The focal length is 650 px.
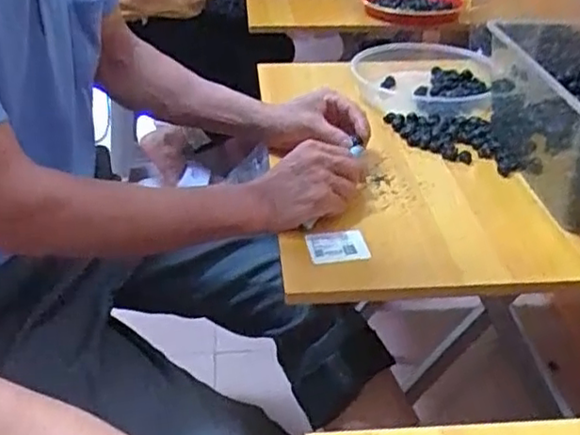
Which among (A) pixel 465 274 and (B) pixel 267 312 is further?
(B) pixel 267 312

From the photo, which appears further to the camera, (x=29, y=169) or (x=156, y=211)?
(x=156, y=211)

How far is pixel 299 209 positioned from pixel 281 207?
0.064 ft

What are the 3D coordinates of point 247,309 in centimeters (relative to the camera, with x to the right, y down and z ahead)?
(-5.6, 11.9, 85.9)

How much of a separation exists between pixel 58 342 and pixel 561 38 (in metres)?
0.78

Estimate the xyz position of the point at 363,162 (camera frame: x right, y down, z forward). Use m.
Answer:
(0.094, -0.070, 0.831)

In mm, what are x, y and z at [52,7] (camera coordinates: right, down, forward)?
(-241, -213, 650)

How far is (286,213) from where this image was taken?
0.67 meters

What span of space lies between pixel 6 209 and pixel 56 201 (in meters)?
0.05

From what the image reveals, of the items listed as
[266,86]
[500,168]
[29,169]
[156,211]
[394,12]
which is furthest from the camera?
[394,12]

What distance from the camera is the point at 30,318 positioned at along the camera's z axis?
0.73 m

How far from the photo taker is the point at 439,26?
1.37 m

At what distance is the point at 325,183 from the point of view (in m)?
0.68

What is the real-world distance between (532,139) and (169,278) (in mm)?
490

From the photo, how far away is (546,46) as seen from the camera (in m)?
0.93

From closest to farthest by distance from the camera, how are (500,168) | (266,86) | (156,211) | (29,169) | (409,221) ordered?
(29,169) → (156,211) → (409,221) → (500,168) → (266,86)

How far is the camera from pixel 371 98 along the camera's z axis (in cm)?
102.3

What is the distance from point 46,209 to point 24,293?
0.648 feet

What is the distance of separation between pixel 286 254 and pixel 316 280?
5.0 centimetres

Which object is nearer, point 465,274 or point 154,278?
point 465,274

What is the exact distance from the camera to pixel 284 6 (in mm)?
1596

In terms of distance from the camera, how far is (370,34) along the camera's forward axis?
1.37m

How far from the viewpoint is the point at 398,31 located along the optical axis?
54.56 inches
